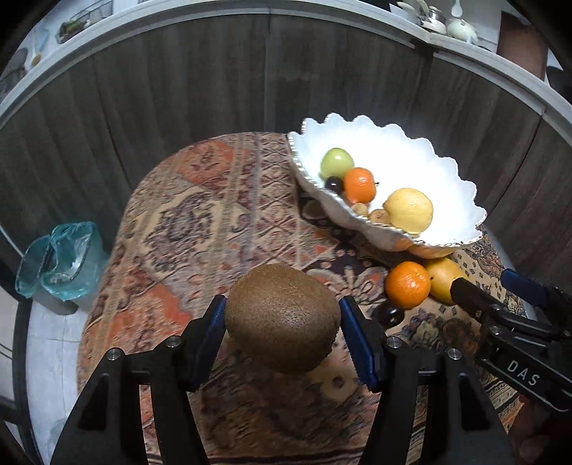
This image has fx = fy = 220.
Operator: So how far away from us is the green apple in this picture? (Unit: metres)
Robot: 0.26
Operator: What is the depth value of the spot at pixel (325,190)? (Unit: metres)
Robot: 0.18
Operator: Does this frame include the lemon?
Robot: yep
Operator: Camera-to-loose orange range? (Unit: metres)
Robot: 0.17
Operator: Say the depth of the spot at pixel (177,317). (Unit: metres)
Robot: 0.17
